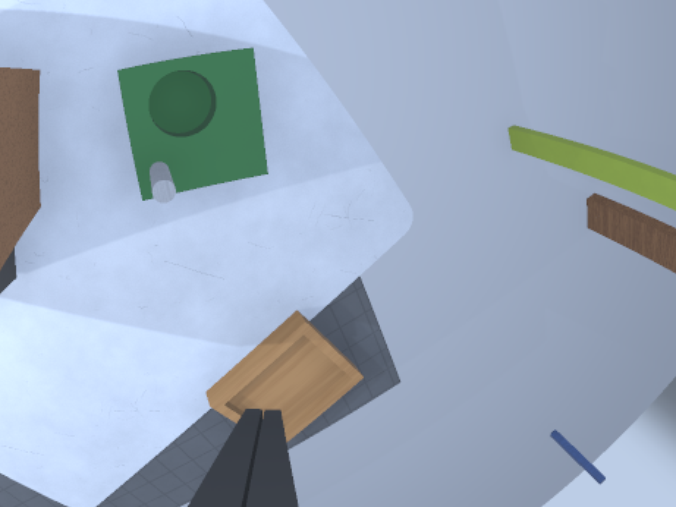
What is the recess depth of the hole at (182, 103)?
21 millimetres.

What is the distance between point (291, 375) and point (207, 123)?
229 millimetres.

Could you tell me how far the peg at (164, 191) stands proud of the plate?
50 millimetres.

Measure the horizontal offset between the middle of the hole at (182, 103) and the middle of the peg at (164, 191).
42 millimetres.

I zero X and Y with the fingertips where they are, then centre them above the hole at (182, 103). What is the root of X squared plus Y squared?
84 millimetres.

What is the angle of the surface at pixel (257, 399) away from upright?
90 deg.

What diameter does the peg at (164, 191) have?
12 millimetres.

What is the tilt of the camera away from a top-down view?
34 deg.

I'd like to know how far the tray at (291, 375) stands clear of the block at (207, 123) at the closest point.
128 millimetres.

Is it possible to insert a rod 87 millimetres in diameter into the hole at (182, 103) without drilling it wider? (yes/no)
No.

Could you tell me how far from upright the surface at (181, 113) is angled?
90 deg.

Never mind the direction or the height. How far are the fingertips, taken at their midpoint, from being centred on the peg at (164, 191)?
48 millimetres.

